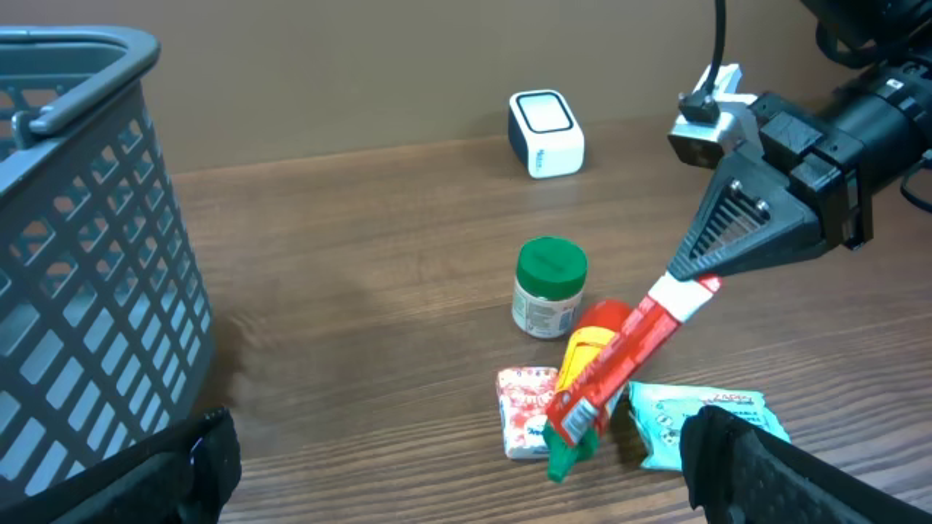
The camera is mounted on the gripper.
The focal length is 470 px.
What does the green-lidded jar measure across? (Unit: centimeters) No need to be exact. -> 6cm
What is the distance between the camera and the green-lidded jar? (Unit: centimeters) No need to be exact. -> 44cm
wondering how long the green-lidded jar is
(Unit: centimeters) No need to be exact. -> 10cm
